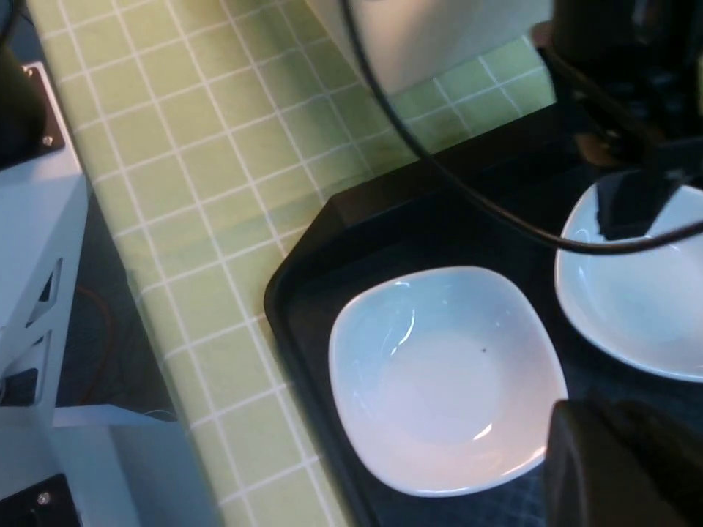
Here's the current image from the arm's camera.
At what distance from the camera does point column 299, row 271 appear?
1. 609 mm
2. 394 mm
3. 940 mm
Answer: 2
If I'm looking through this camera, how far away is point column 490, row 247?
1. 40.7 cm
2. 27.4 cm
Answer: 1
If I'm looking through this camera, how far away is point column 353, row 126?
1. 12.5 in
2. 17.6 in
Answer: 2
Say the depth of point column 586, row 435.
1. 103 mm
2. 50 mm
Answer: 1
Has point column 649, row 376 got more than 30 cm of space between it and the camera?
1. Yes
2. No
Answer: 1
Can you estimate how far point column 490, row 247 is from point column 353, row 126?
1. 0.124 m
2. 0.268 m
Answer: 1
